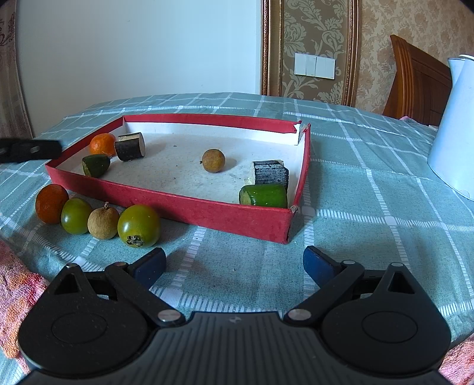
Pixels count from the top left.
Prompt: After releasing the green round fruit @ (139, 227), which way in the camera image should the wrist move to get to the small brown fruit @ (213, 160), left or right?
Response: Right.

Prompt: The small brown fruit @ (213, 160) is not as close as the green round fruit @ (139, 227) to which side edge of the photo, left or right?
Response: Left.

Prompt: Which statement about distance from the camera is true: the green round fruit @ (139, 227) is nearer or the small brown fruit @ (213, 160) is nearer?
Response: The green round fruit is nearer.

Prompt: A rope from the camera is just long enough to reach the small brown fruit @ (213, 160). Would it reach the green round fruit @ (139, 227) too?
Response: Yes.

